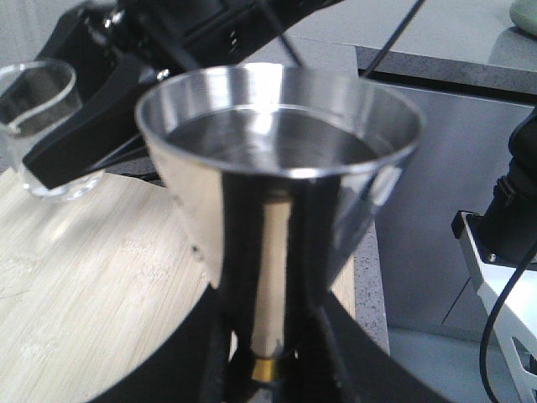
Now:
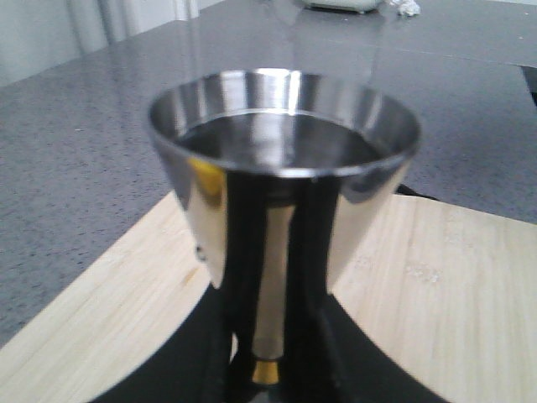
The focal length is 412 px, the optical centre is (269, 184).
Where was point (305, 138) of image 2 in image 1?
moved
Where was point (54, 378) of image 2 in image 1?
out of view
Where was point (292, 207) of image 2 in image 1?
moved
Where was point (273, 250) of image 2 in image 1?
moved
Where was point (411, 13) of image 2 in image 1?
out of view
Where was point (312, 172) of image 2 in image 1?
moved
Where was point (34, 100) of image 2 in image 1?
out of view
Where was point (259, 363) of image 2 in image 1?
moved
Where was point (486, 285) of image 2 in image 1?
hidden
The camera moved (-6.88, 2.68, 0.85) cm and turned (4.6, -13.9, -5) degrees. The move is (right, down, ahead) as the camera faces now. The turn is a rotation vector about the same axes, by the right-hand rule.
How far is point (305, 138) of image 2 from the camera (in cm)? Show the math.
In image 1: it moved, so can't triangulate
Depth by eye ≈ 10.5 cm
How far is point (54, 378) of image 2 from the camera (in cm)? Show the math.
In image 1: out of view, so can't triangulate
Depth by eye ≈ 19.1 cm
